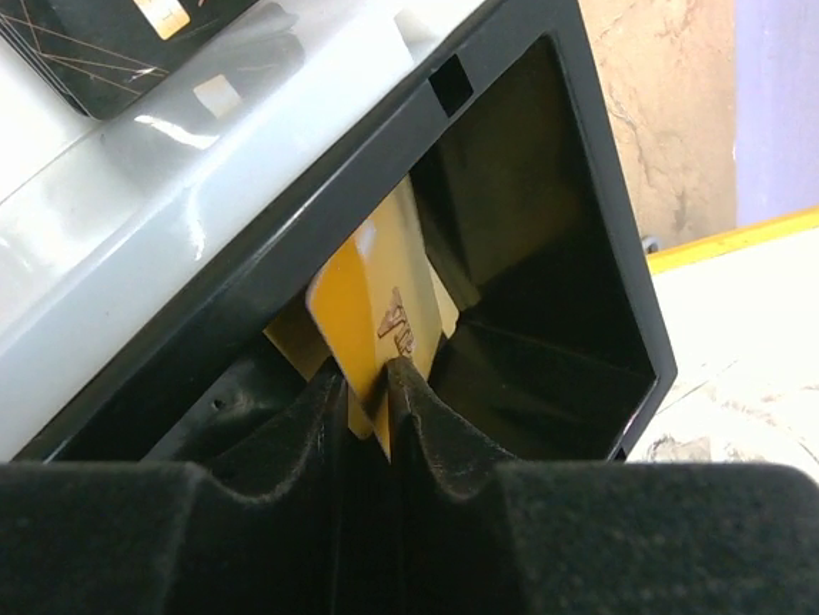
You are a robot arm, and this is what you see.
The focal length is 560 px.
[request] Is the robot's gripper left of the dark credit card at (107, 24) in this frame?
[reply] no
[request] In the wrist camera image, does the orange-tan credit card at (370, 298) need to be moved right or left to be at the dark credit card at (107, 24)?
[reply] left
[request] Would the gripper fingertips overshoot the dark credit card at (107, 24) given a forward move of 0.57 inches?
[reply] no
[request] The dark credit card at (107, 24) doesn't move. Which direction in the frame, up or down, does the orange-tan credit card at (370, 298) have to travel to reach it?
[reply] up
